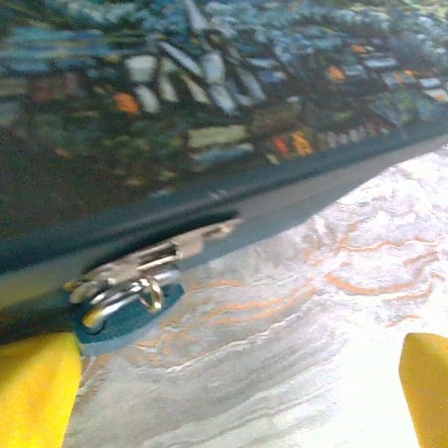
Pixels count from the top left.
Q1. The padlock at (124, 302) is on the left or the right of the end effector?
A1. Left.

